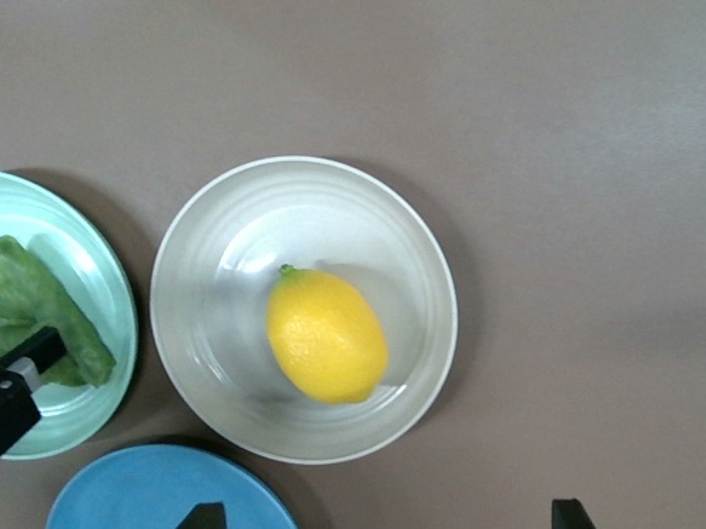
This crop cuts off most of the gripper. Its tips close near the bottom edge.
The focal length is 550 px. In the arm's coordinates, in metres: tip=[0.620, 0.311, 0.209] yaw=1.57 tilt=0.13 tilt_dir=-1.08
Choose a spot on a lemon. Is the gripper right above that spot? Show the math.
Lemon: at (324, 330)
Going straight down, the gripper lands at: (439, 351)
Gap right in the image ≈ -0.060 m
Gap up in the image ≈ 0.022 m
Image right, in the arm's axes = (cos(yaw), sin(yaw)) = (cos(1.57), sin(1.57)) = (0.001, 1.000)
Image up, in the arm's axes = (-sin(yaw), cos(yaw)) = (-1.000, 0.001)
Move = gap right × image right + gap up × image up = -0.060 × (0.001, 1.000) + 0.022 × (-1.000, 0.001) = (-0.022, -0.060) m
New position = tip + move = (0.620, 0.311) + (-0.022, -0.060) = (0.598, 0.251) m
Length of the move = √((-0.022)² + (-0.060)²) = 0.064 m
Lined up (within 0.02 m)? 0.064 ≥ 0.02, so no
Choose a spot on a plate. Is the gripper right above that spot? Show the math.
Plate: at (6, 204)
Going straight down, the gripper lands at: (439, 351)
Gap right in the image ≈ -0.287 m
Gap up in the image ≈ 0.095 m
Image right, in the arm's axes = (cos(yaw), sin(yaw)) = (cos(1.57), sin(1.57)) = (0.001, 1.000)
Image up, in the arm's axes = (-sin(yaw), cos(yaw)) = (-1.000, 0.001)
Move = gap right × image right + gap up × image up = -0.287 × (0.001, 1.000) + 0.095 × (-1.000, 0.001) = (-0.095, -0.287) m
New position = tip + move = (0.620, 0.311) + (-0.095, -0.287) = (0.525, 0.024) m
Length of the move = √((-0.095)² + (-0.287)²) = 0.302 m
Lined up (within 0.02 m)? 0.302 ≥ 0.02, so no
